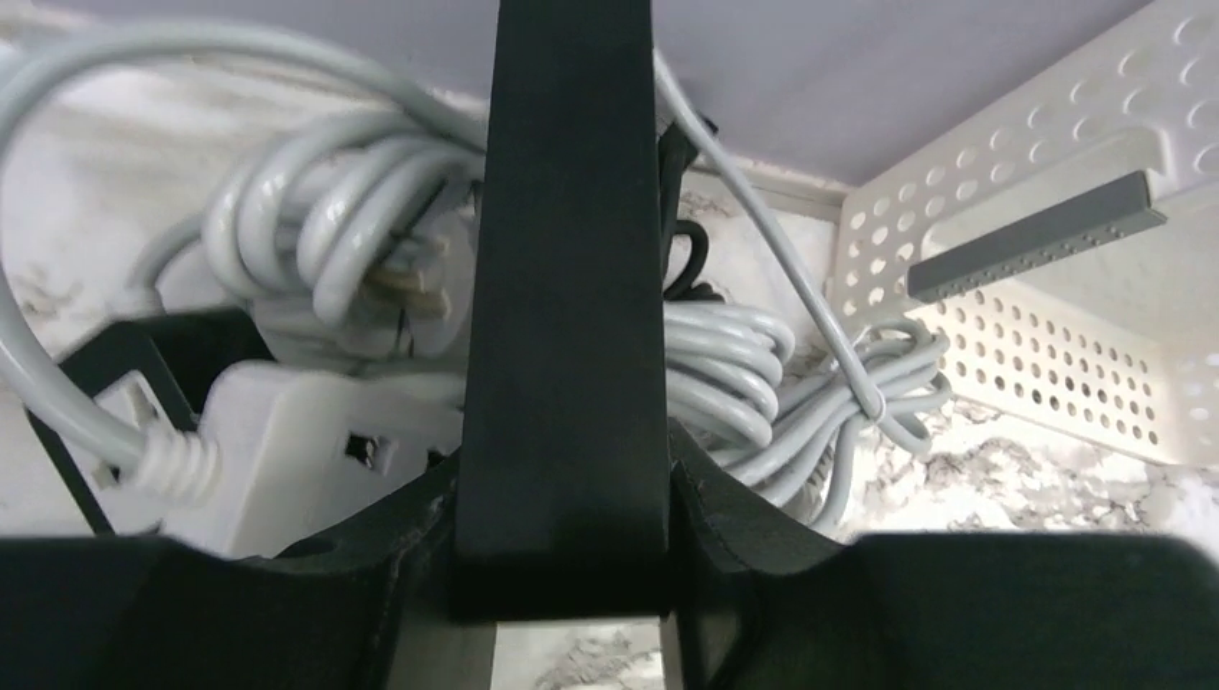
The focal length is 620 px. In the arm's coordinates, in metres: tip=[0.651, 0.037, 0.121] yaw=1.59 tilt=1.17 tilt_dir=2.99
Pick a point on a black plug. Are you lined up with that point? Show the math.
Black plug: at (565, 288)
Where the gripper would land if lowered vertically: (500, 464)
Error right in the image ≈ -0.021 m, ignoring height (the point only appears right of the landing spot because of the viewpoint)
Error up in the image ≈ 0.016 m
Image right, in the arm's axes = (cos(yaw), sin(yaw)) = (cos(1.59), sin(1.59)) = (-0.019, 1.000)
Image up, in the arm's axes = (-sin(yaw), cos(yaw)) = (-1.000, -0.019)
Move = error right × image right + error up × image up = -0.021 × (-0.019, 1.000) + 0.016 × (-1.000, -0.019) = (-0.016, -0.021) m
Target = tip + move = (0.651, 0.037) + (-0.016, -0.021) = (0.635, 0.016) m
Length of the move = √((-0.016)² + (-0.021)²) = 0.026 m
Lined up (within 0.02 m)? 0.026 ≥ 0.02, so no
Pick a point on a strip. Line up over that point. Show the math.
Strip: at (316, 447)
Where the gripper would land if lowered vertically: (500, 464)
Error right in the image ≈ -0.057 m
Error up in the image ≈ -0.007 m, ignoring height (the point only appears above the landing spot because of the viewpoint)
Image right, in the arm's axes = (cos(yaw), sin(yaw)) = (cos(1.59), sin(1.59)) = (-0.019, 1.000)
Image up, in the arm's axes = (-sin(yaw), cos(yaw)) = (-1.000, -0.019)
Move = error right × image right + error up × image up = -0.057 × (-0.019, 1.000) + (-0.007) × (-1.000, -0.019) = (0.008, -0.057) m
Target = tip + move = (0.651, 0.037) + (0.008, -0.057) = (0.659, -0.020) m
Length of the move = √(0.008² + (-0.057)²) = 0.058 m
Lined up before the move (within 0.02 m)? 0.058 ≥ 0.02, so no
